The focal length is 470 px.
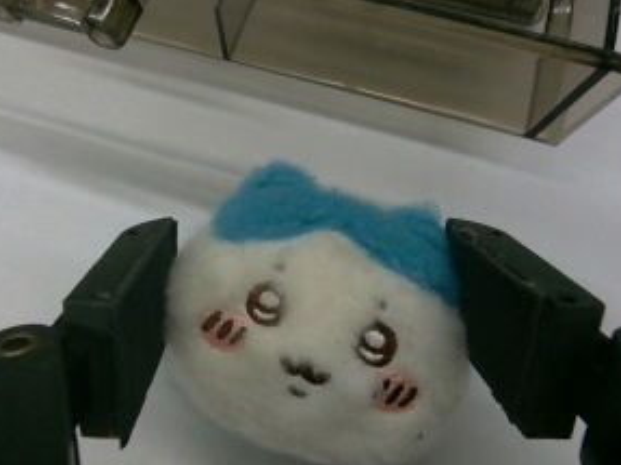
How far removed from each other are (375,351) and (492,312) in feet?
0.065

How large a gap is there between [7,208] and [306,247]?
10.5 centimetres

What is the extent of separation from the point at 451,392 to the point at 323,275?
28 mm

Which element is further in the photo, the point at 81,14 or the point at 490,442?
the point at 490,442

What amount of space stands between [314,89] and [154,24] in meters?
0.060

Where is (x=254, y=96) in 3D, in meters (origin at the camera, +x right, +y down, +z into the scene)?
(-0.018, -0.044, 0.149)

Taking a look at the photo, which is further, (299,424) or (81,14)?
(81,14)

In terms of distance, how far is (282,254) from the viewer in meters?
0.075

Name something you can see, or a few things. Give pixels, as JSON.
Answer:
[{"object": "smoky transparent plastic drawer box", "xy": [416, 37]}]

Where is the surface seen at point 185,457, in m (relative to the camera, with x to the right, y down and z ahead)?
(-0.031, 0.055, 0.113)

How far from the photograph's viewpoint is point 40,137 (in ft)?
0.456

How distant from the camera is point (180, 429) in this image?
11.5 centimetres

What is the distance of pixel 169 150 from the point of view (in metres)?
0.140

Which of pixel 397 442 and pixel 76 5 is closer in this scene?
pixel 397 442

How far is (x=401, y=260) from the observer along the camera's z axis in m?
0.077

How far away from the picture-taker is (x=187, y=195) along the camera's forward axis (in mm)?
136

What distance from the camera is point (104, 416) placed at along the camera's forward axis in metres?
0.063

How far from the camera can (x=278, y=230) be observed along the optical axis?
0.078 metres
